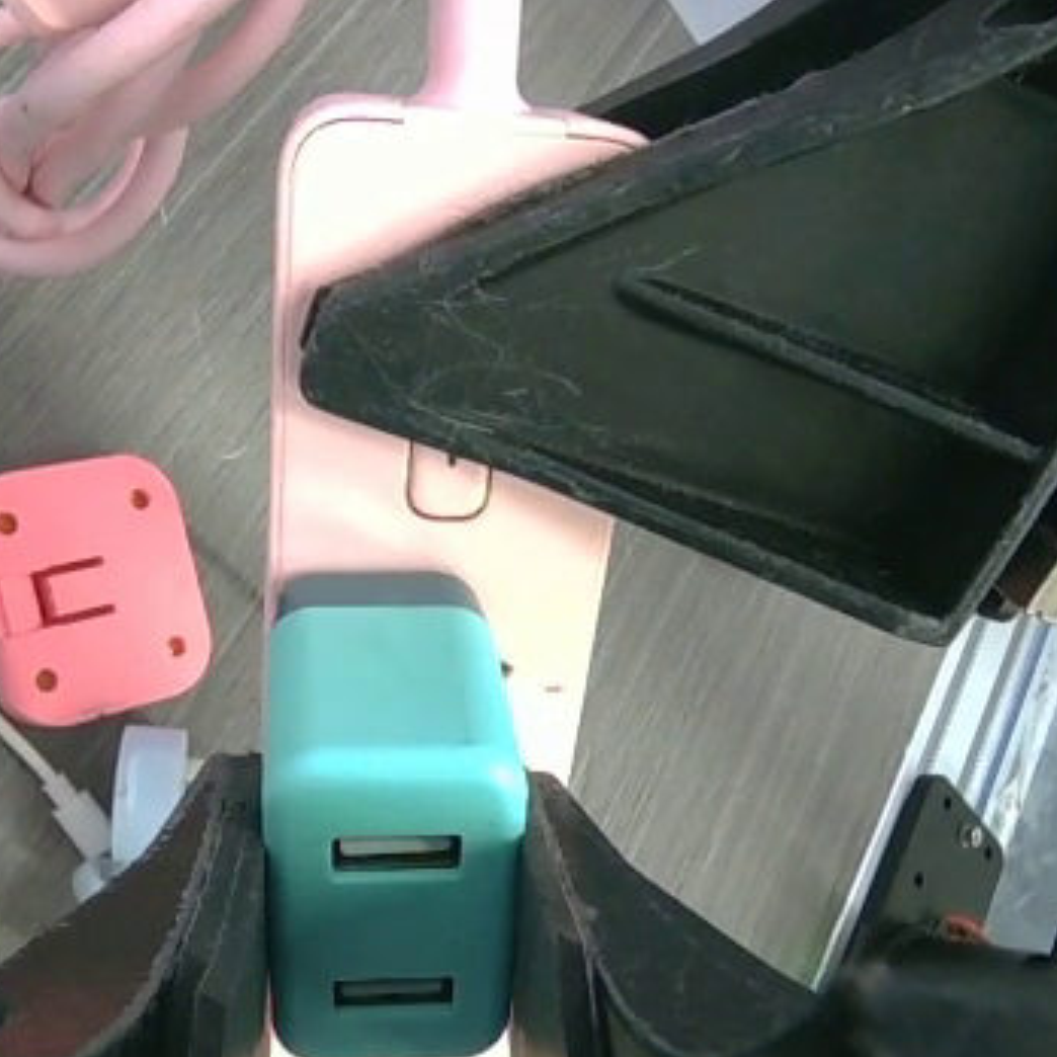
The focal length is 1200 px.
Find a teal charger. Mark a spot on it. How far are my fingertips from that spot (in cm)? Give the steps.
Where the fingertips would meet: at (392, 781), depth ≈ 14.9 cm
Teal charger: at (393, 779), depth ≈ 11.6 cm
Ahead = object depth - fingertip depth = 11.6 - 14.9 = -3.3 cm
Right of the fingertips ≈ 0.1 cm
Down from the fingertips ≈ -0.4 cm
Distance = sqrt(ahead^2 + right^2 + down^2) = sqrt((-3.3)^2 + 0.1^2 + (-0.4)^2) = 3.3 cm
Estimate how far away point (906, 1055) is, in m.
0.04
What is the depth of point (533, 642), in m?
0.15
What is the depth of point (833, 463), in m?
0.14
